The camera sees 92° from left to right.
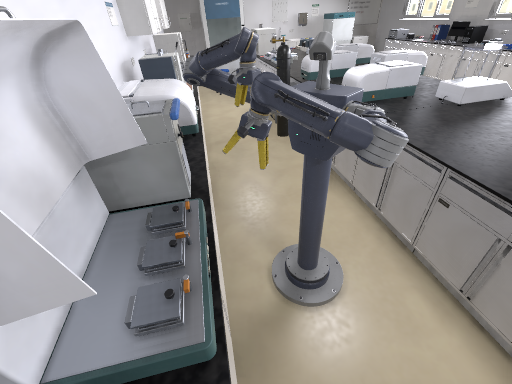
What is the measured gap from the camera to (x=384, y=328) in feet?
5.137

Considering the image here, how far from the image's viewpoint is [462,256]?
60.78 inches

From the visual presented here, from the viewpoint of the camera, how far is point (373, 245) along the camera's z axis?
2.113 m

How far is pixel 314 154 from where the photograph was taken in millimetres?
1208

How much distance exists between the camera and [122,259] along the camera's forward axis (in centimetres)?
86.1

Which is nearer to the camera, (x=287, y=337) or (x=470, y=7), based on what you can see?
(x=287, y=337)

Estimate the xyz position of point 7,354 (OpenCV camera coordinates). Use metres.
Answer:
(-0.512, 0.335, 0.510)

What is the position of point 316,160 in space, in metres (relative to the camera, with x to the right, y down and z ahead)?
(0.310, -0.161, 1.266)

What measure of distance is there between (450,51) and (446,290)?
250.40 inches

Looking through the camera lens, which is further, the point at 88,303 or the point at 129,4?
the point at 129,4

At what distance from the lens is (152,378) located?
0.662 m

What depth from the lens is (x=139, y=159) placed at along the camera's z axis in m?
1.119

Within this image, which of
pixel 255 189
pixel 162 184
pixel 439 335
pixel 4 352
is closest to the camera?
pixel 4 352

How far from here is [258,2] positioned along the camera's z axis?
7.621 m

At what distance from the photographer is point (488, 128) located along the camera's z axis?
189.1 cm

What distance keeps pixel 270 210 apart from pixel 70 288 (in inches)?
86.94

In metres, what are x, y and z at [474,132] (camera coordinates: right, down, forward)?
(1.633, -0.445, 1.848)

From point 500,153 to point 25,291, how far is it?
2296 mm

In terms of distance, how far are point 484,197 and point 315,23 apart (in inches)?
352.79

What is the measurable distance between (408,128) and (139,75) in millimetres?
3463

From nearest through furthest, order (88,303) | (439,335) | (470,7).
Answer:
(88,303) < (439,335) < (470,7)

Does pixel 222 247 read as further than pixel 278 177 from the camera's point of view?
No

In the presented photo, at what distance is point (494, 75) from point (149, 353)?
23.373 ft
